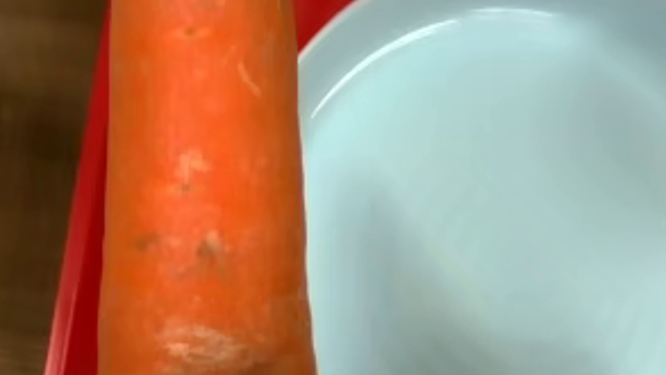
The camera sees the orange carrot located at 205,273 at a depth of 8 cm.
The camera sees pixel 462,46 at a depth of 24 cm.
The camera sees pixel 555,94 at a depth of 24 cm.
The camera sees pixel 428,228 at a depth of 22 cm.
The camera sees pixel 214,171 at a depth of 9 cm.
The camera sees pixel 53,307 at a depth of 20 cm.
